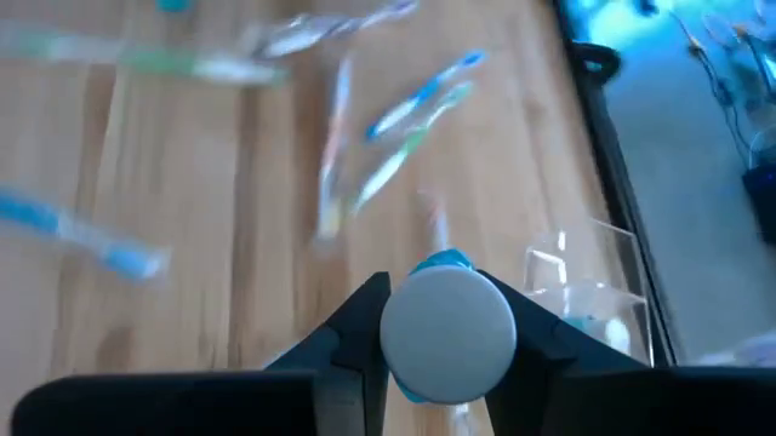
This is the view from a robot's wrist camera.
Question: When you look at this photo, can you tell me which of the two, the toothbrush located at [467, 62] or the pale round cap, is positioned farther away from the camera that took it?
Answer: The toothbrush lies farther out.

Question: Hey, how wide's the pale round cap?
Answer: That'd be about 24 mm.

